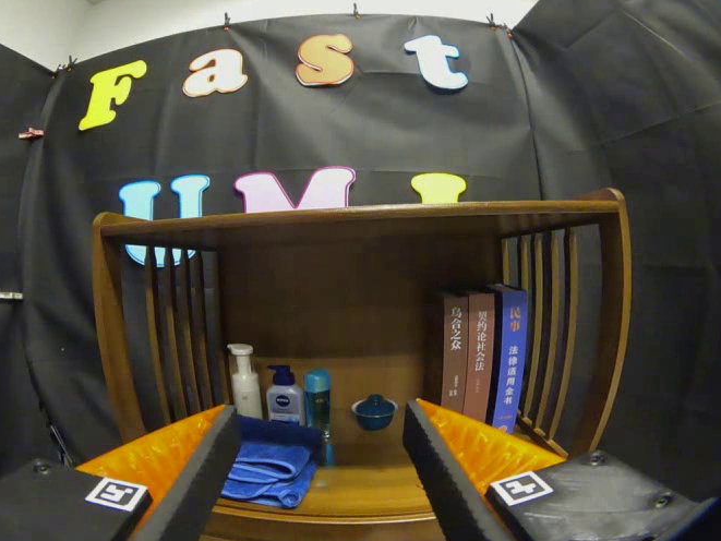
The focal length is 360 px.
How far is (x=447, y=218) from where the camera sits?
32.0cm

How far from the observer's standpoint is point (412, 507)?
325 mm

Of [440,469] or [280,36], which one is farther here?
[280,36]

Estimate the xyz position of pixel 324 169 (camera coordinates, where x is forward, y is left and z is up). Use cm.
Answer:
(102.0, 10.2, 34.4)

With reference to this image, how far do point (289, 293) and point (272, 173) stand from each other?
53.7 centimetres

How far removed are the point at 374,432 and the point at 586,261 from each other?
0.815 m

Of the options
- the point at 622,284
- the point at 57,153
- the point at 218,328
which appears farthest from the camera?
the point at 57,153

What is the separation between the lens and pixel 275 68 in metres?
1.044

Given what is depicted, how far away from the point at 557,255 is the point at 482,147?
29.63 inches

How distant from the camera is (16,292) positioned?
32.41 inches

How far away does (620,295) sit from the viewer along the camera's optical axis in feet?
0.942

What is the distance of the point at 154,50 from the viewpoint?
1.010 meters

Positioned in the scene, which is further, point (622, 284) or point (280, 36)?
point (280, 36)

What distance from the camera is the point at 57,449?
2.781 feet

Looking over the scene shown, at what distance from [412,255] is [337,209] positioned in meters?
0.373

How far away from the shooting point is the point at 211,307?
624 mm

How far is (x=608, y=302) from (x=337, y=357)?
48.4 centimetres

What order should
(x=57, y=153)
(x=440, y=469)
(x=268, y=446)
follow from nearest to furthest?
(x=440, y=469) → (x=268, y=446) → (x=57, y=153)

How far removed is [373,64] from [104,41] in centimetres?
131.4

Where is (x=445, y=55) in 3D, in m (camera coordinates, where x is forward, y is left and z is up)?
(1.090, -0.351, 0.920)

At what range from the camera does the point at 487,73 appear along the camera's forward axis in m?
1.086

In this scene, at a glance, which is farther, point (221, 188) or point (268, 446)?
point (221, 188)

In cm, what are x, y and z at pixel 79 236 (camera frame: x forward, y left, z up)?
(92.2, 93.6, 12.6)
